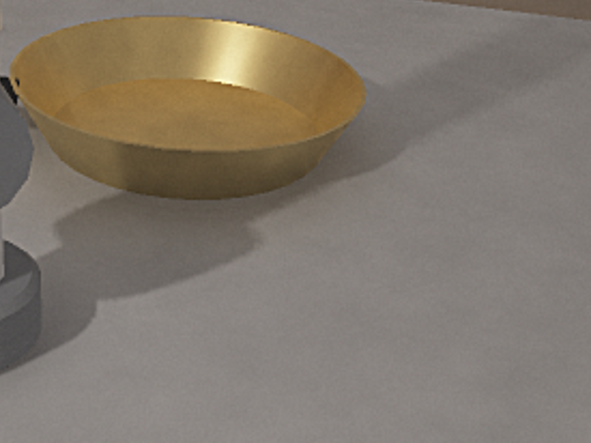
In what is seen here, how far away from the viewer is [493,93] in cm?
82.2

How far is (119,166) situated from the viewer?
59.4 cm

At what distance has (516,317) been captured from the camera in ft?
1.772

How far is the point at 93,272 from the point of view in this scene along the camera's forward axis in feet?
1.749

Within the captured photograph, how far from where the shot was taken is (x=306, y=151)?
61.4 cm

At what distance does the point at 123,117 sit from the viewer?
0.699m

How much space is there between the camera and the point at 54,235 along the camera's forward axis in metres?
0.561

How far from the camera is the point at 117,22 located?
754 millimetres
